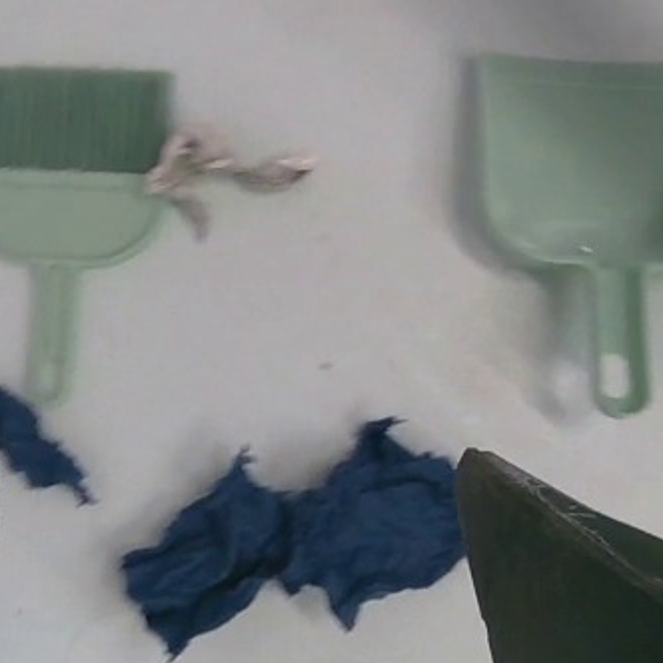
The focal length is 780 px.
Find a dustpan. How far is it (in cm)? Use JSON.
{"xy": [614, 162], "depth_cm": 43.3}
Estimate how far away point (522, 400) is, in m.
0.426
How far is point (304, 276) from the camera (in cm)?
43.7
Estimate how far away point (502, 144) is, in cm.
43.7
